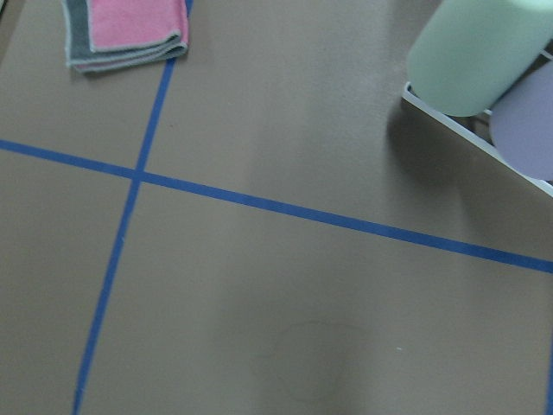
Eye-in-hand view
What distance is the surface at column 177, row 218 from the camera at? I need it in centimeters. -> 38.8
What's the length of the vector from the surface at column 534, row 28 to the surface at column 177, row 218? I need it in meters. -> 0.318
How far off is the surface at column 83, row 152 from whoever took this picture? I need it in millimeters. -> 410
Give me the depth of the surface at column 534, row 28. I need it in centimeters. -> 24.6
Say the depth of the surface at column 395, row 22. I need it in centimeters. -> 39.1
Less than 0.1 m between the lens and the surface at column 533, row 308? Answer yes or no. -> No
